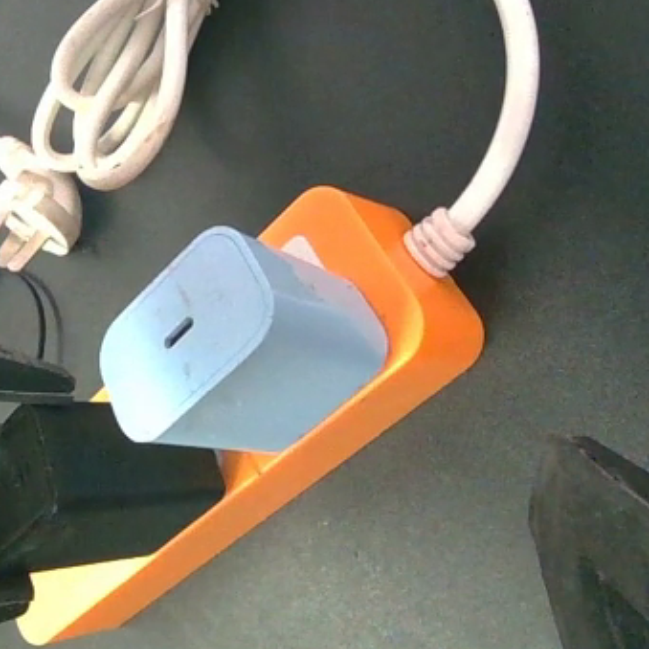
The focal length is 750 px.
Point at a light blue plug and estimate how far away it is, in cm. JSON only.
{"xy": [247, 343], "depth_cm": 13.1}
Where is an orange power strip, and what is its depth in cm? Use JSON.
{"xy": [433, 328], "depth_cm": 15.9}
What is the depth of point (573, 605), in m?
0.084
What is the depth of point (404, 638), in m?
0.174
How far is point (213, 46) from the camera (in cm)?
25.9
